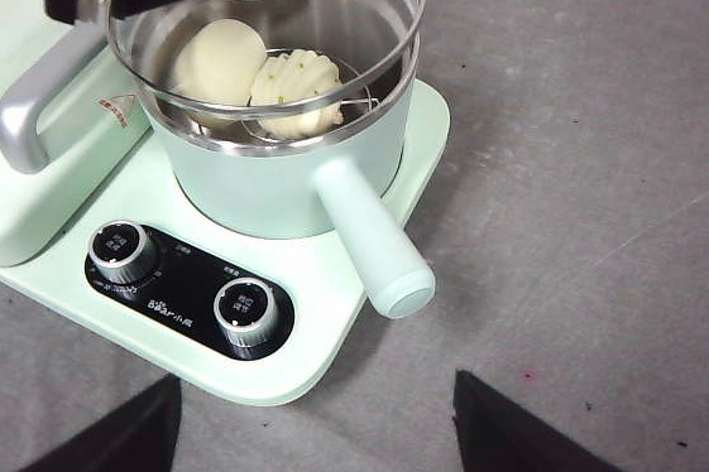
Splitting the photo down the middle, which half would be wrong to throw away if the smooth bun at (216,62) is needed, left or right?
Answer: left
If you swept your gaze across the photo from one side edge to the other, which edge, left or right, should you start from to reach the smooth bun at (216,62) as late as possible?
Answer: right
